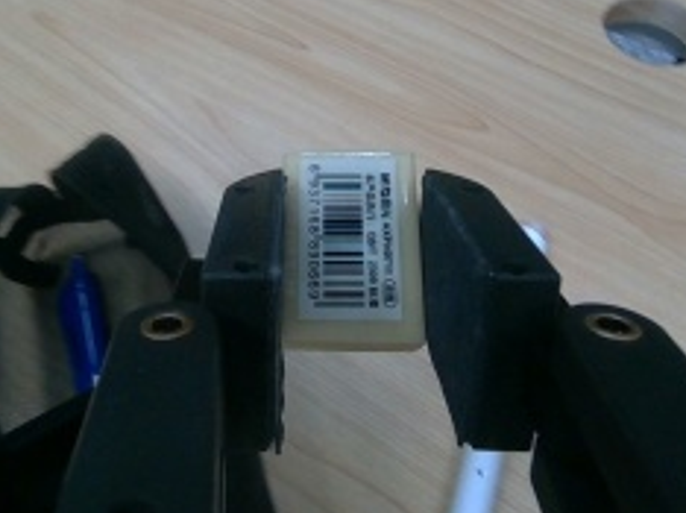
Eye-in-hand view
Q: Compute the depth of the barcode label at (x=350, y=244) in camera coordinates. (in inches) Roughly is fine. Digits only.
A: 4
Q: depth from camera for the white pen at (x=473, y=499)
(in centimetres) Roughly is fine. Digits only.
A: 20
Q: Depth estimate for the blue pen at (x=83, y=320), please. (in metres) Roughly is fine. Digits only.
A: 0.24
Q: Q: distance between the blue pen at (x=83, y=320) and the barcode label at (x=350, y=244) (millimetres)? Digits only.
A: 167
